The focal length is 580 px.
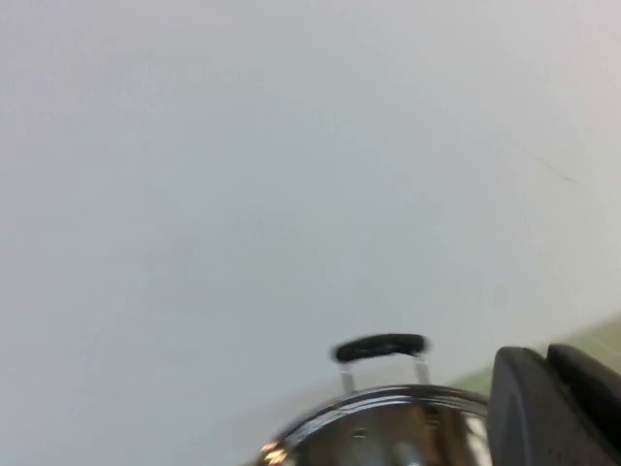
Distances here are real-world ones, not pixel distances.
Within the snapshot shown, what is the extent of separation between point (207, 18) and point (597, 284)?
21.94 inches

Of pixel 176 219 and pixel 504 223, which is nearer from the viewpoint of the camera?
pixel 176 219

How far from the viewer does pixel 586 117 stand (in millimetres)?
647

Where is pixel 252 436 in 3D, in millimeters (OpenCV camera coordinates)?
(-64, 219, 634)

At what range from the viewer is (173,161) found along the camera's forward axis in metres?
0.51

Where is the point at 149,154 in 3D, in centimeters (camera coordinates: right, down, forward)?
(-14.0, -7.0, 50.6)

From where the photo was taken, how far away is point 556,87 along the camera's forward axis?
0.62 metres

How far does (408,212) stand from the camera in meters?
0.61

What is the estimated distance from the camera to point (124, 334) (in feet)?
1.81

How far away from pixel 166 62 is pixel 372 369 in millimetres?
389

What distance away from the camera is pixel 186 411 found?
1.968 feet

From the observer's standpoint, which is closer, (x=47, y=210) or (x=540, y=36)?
(x=47, y=210)

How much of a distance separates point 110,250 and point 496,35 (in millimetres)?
425

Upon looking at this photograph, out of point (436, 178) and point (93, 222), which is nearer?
point (93, 222)

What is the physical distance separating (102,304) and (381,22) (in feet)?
1.20

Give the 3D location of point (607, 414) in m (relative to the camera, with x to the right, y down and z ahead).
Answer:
(0.047, 0.029, 0.094)

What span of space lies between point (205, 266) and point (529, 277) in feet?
1.25

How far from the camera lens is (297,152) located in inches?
21.57

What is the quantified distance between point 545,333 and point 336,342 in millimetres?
279

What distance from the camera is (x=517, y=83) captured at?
1.987 ft

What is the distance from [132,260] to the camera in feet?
1.75
